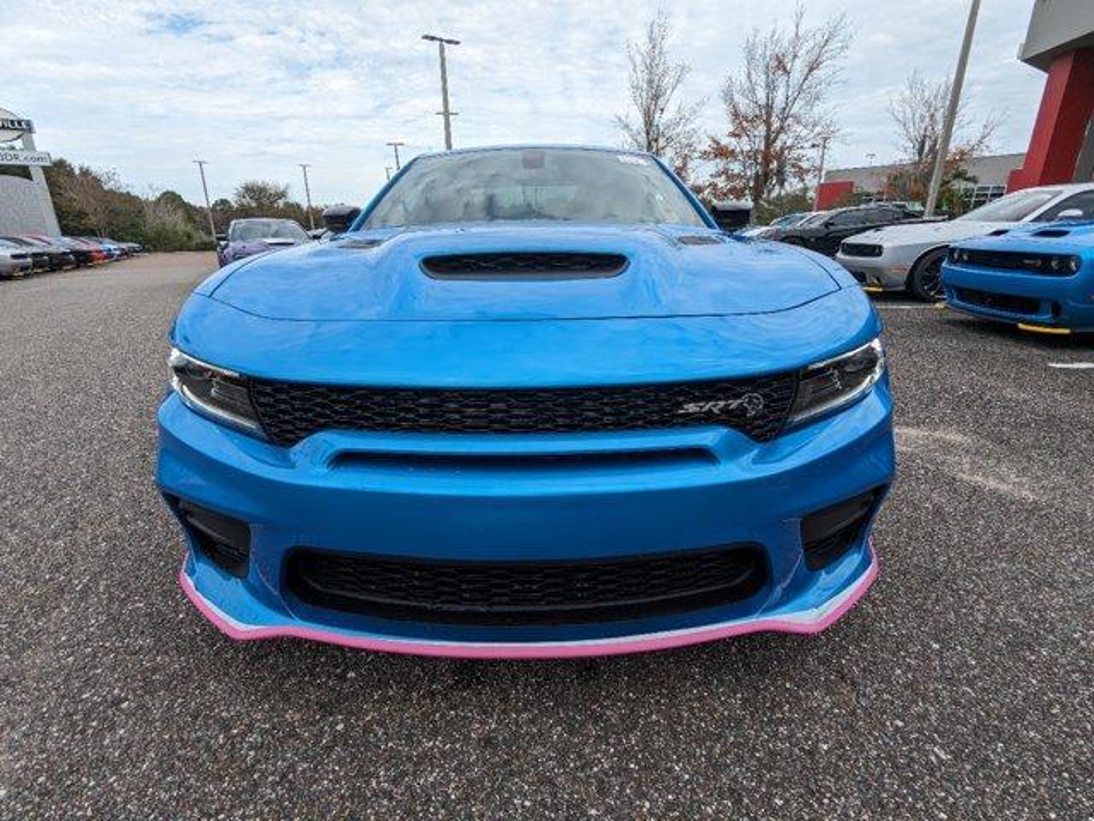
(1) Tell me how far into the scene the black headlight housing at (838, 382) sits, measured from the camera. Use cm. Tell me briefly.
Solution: Around 198 centimetres.
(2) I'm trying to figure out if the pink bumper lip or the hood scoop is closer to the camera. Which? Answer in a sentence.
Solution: That's the pink bumper lip.
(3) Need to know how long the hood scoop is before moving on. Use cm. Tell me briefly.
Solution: Roughly 62 centimetres.
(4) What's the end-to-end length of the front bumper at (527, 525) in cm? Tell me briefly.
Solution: About 166 centimetres.
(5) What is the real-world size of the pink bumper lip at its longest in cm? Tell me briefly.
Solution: Probably 167 centimetres.
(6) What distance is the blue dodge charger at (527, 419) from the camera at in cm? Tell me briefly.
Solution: 179 centimetres, roughly.
